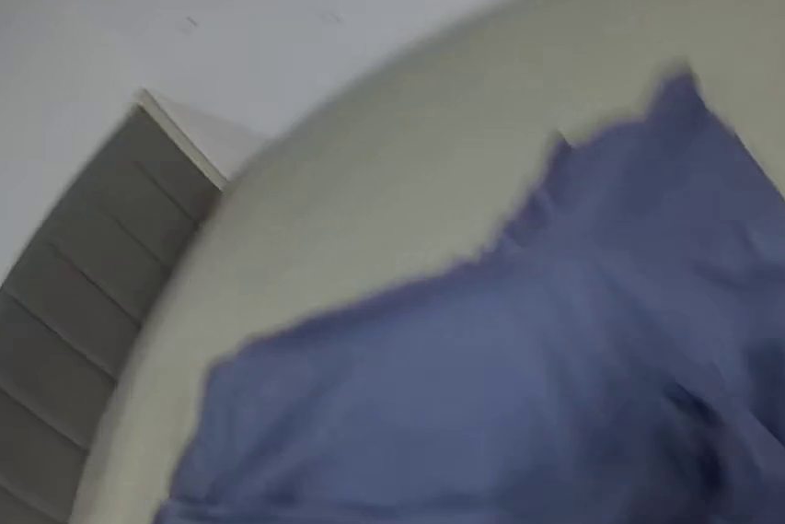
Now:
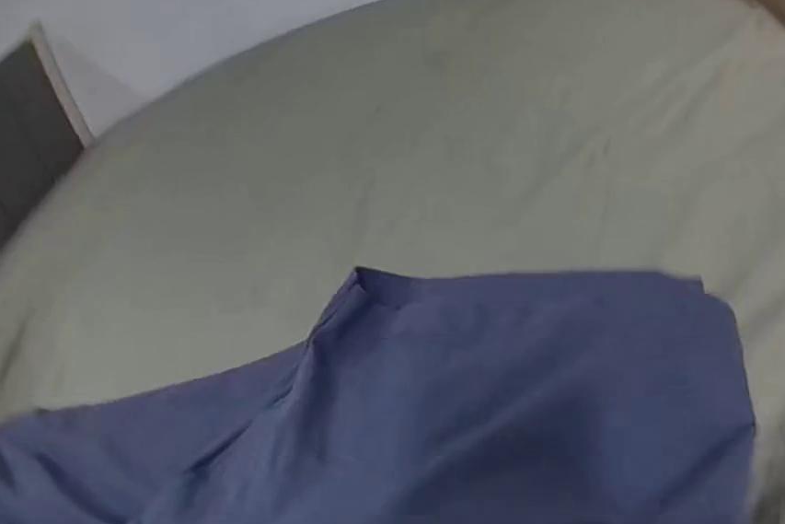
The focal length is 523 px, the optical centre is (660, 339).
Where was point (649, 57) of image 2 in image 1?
[753, 43]
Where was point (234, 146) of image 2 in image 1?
[393, 172]
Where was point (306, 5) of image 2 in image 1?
[405, 25]
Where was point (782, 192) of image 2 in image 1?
out of view
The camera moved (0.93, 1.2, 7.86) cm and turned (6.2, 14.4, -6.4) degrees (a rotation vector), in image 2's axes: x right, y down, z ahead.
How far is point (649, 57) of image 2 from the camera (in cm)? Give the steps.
Match in image 1: (753, 43)
Lens distortion: too large to triangulate
Depth by eye ≈ 39.7 cm
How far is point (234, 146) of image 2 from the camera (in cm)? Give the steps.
Match in image 1: (393, 172)
Lens distortion: too large to triangulate
Depth by eye ≈ 38.2 cm
